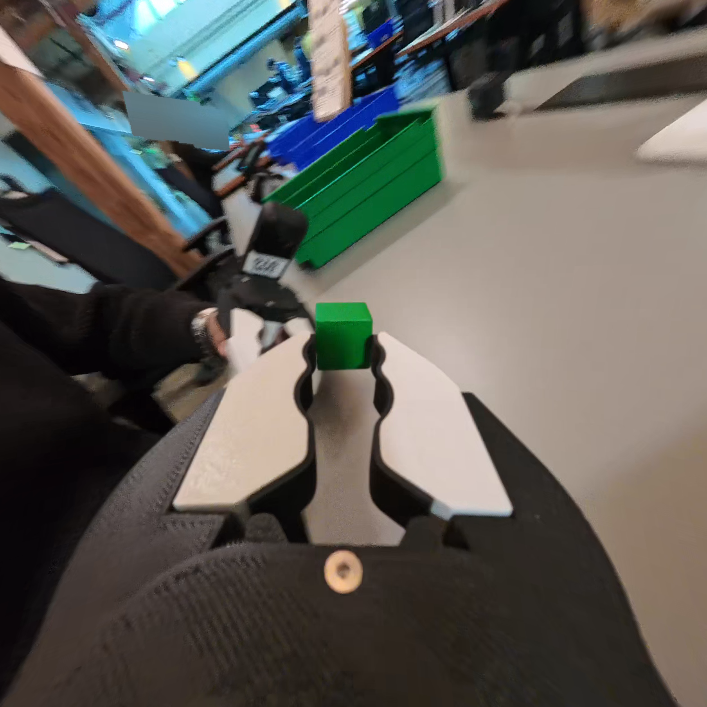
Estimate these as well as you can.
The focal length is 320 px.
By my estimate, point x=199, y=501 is 6 cm from the camera.
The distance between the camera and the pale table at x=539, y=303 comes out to 28 cm.
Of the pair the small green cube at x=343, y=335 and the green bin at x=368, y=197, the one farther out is the green bin.
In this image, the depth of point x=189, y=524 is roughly 6 cm.
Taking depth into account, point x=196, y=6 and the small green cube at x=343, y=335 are 744 cm apart.
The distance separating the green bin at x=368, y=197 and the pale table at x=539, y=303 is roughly 33 cm.
